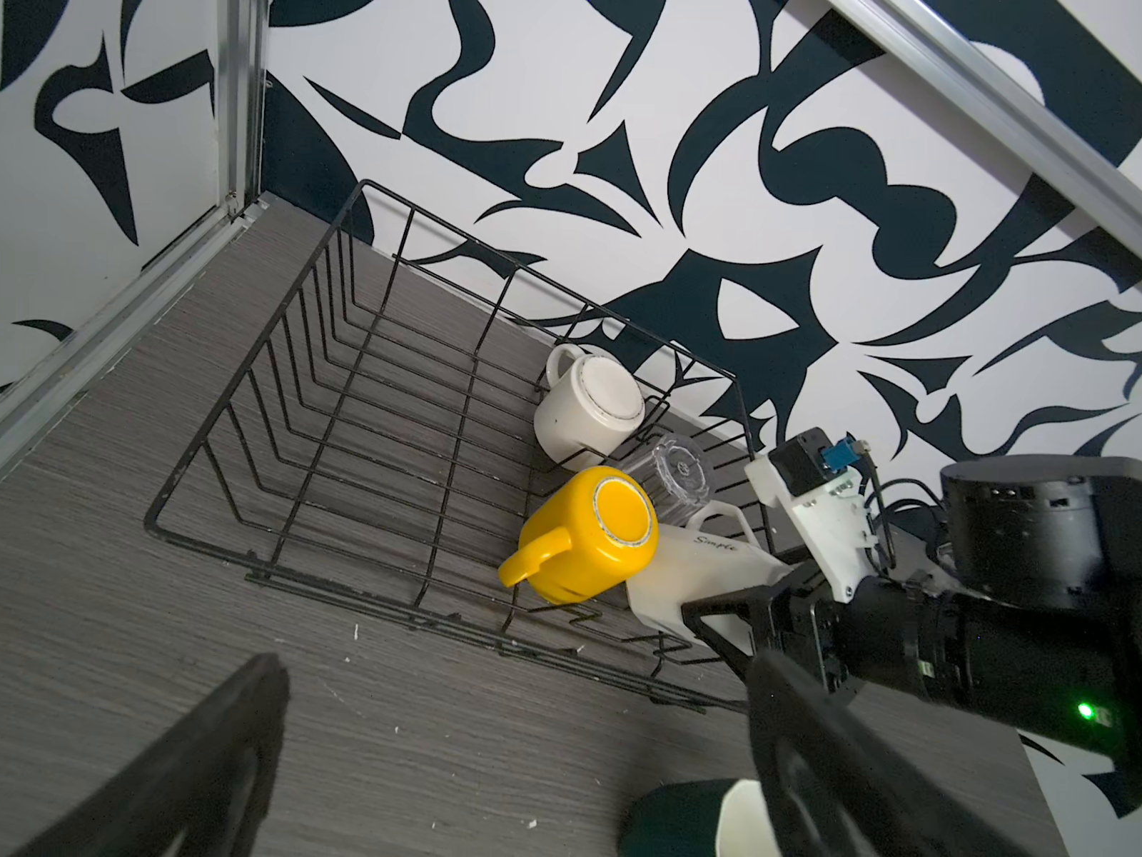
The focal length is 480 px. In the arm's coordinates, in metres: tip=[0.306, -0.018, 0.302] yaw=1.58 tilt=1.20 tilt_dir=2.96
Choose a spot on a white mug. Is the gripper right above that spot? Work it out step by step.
White mug: at (588, 408)
Where the gripper would land: (311, 785)
Error right in the picture ≈ 0.161 m
Error up in the picture ≈ 0.253 m
Picture right, in the arm's axes = (cos(yaw), sin(yaw)) = (cos(1.58), sin(1.58)) = (-0.009, 1.000)
Picture up, in the arm's axes = (-sin(yaw), cos(yaw)) = (-1.000, -0.009)
Move = error right × picture right + error up × picture up = 0.161 × (-0.009, 1.000) + 0.253 × (-1.000, -0.009) = (-0.254, 0.159) m
Goal = tip + move = (0.306, -0.018) + (-0.254, 0.159) = (0.052, 0.141) m
Length of the move = √((-0.254)² + 0.159²) = 0.300 m
Lined up (within 0.02 m)? 0.300 ≥ 0.02, so no
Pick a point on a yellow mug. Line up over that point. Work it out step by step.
Yellow mug: at (595, 541)
Where the gripper would land: (311, 785)
Error right in the picture ≈ 0.140 m
Error up in the picture ≈ 0.123 m
Picture right, in the arm's axes = (cos(yaw), sin(yaw)) = (cos(1.58), sin(1.58)) = (-0.009, 1.000)
Picture up, in the arm's axes = (-sin(yaw), cos(yaw)) = (-1.000, -0.009)
Move = error right × picture right + error up × picture up = 0.140 × (-0.009, 1.000) + 0.123 × (-1.000, -0.009) = (-0.124, 0.139) m
Goal = tip + move = (0.306, -0.018) + (-0.124, 0.139) = (0.182, 0.121) m
Length of the move = √((-0.124)² + 0.139²) = 0.186 m
Lined up before moving (within 0.02 m)? 0.186 ≥ 0.02, so no
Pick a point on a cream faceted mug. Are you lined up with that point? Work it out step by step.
Cream faceted mug: at (707, 572)
Where the gripper would land: (311, 785)
Error right in the picture ≈ 0.223 m
Error up in the picture ≈ 0.111 m
Picture right, in the arm's axes = (cos(yaw), sin(yaw)) = (cos(1.58), sin(1.58)) = (-0.009, 1.000)
Picture up, in the arm's axes = (-sin(yaw), cos(yaw)) = (-1.000, -0.009)
Move = error right × picture right + error up × picture up = 0.223 × (-0.009, 1.000) + 0.111 × (-1.000, -0.009) = (-0.113, 0.222) m
Goal = tip + move = (0.306, -0.018) + (-0.113, 0.222) = (0.193, 0.204) m
Length of the move = √((-0.113)² + 0.222²) = 0.249 m
Lined up (within 0.02 m)? 0.249 ≥ 0.02, so no
